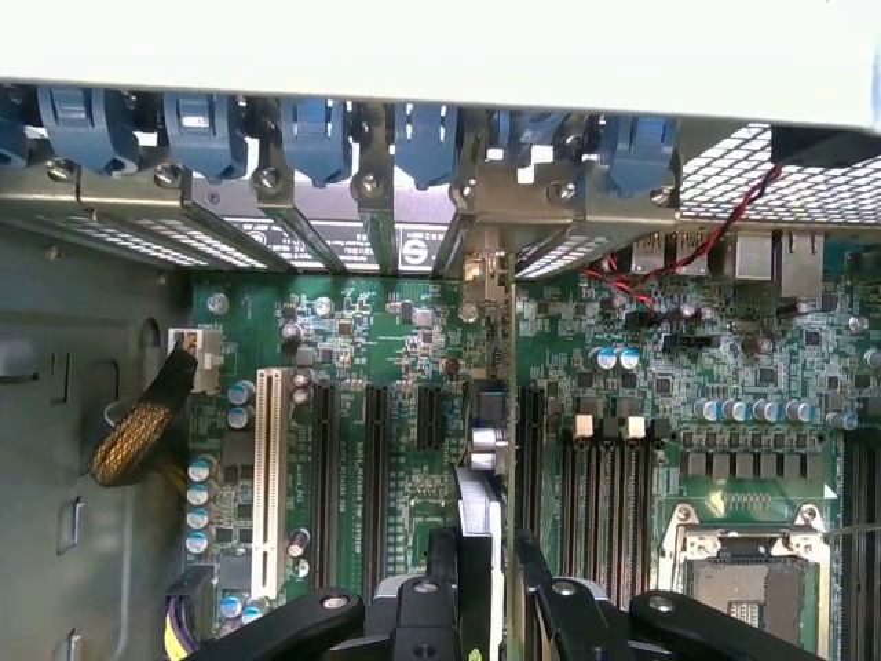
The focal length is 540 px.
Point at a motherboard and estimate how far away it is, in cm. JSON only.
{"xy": [683, 423], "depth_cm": 22.7}
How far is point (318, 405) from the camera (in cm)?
21.3
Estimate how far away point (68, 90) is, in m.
0.090
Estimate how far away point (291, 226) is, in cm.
13.0
